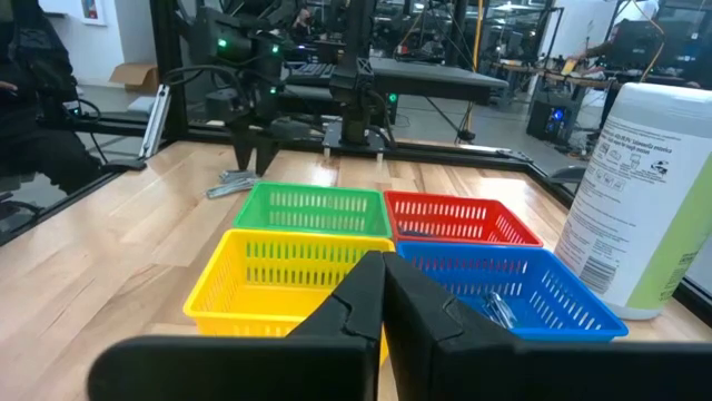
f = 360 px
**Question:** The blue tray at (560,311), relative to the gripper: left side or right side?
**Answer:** Should be right.

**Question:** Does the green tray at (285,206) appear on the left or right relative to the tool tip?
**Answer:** Hmm, left.

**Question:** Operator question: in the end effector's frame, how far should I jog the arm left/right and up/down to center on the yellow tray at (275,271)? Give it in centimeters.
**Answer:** Move the gripper 8 cm to the left and 12 cm down.

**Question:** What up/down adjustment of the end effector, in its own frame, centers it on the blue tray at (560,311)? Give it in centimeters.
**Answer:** The up/down offset of the blue tray at (560,311) from the tool axis, in the gripper's own frame, is 14 cm down.

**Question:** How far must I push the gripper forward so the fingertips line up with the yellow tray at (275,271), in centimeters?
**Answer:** About 20 cm.

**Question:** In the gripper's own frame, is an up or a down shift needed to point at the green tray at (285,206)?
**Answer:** To aim directly at the green tray at (285,206), the end effector must shift, in its own frame, down.

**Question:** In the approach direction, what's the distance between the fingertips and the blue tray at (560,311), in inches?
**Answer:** Estimated 6 in.

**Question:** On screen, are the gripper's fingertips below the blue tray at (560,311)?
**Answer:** No.

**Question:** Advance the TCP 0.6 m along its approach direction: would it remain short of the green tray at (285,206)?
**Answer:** no

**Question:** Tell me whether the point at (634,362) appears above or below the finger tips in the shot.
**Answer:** In the shot, the point at (634,362) is below the finger tips.

